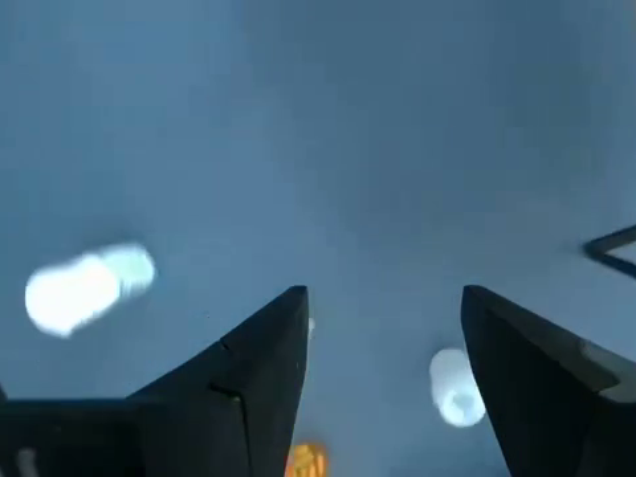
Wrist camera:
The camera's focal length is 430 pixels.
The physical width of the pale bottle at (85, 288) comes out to 4.2 centimetres.
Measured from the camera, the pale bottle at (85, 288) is 27.8 centimetres away.
